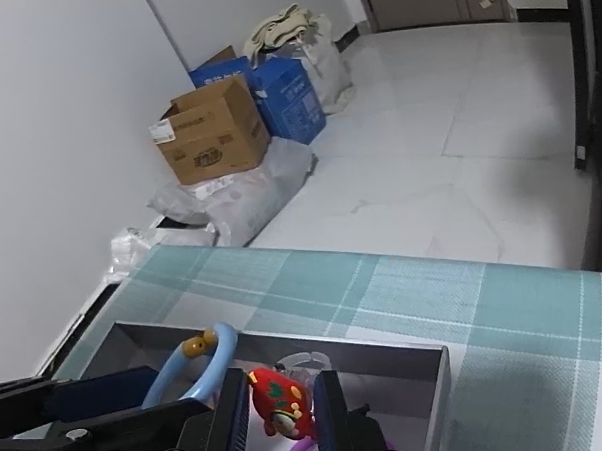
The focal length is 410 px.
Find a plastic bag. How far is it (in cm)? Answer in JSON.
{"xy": [238, 204], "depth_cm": 101.3}
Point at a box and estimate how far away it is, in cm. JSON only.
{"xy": [212, 132], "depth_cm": 101.1}
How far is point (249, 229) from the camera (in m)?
1.035
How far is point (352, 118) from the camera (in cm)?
135.4
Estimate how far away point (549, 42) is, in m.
1.292
